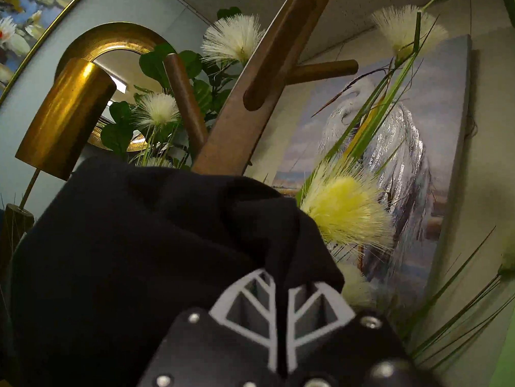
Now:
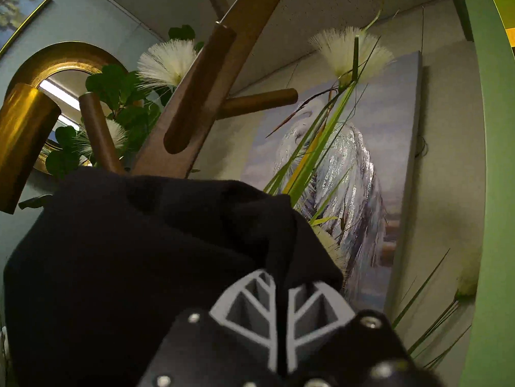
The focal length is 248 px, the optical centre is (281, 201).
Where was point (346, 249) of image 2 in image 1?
[392, 223]
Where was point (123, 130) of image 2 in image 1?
[178, 105]
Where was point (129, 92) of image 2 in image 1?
hidden
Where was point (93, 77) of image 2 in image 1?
[144, 56]
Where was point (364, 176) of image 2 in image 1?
[413, 154]
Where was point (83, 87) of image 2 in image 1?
[135, 67]
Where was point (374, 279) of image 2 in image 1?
[419, 252]
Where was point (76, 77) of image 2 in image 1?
[126, 57]
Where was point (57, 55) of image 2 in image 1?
[108, 34]
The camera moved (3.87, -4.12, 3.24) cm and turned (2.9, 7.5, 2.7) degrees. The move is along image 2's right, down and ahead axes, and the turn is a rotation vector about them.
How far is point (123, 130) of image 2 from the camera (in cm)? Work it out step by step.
Same point in image 1: (178, 105)
Lens distortion: too large to triangulate
Estimated depth ~ 77.0 cm
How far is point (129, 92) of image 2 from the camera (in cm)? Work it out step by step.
Same point in image 1: hidden, so can't triangulate
Estimated depth ~ 103.3 cm
